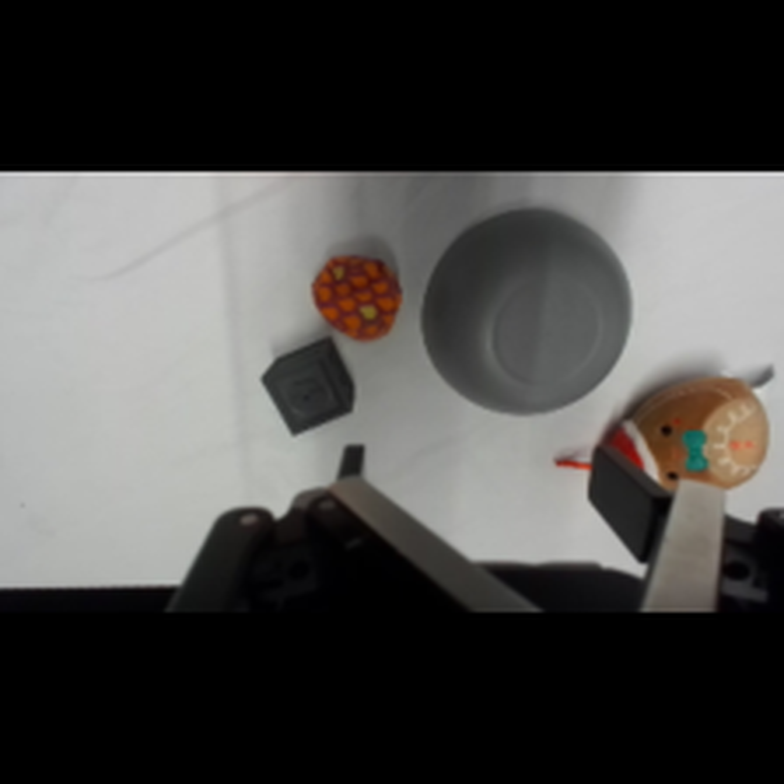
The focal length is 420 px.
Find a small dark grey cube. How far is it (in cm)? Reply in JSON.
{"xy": [309, 383], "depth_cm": 33.9}
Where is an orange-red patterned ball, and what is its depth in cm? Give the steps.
Pixel: (358, 292)
Edges: (317, 283), (397, 309)
Size in the image = sqrt((397 - 317)^2 + (309 - 283)^2) = 84 px
Actual size: about 6.4 cm
Distance from the camera = focal length * actual size / size in the image = 420 * 6.4 / 84 = 32.0 cm
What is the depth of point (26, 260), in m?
0.345
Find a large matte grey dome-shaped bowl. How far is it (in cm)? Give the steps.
Pixel: (526, 313)
Edges: (452, 385), (598, 239)
Size in the image = sqrt((598 - 452)^2 + (385 - 239)^2) = 206 px
Actual size: about 15.5 cm
Distance from the camera = focal length * actual size / size in the image = 420 * 15.5 / 206 = 31.6 cm
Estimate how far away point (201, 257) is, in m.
0.350
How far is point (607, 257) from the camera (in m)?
0.318
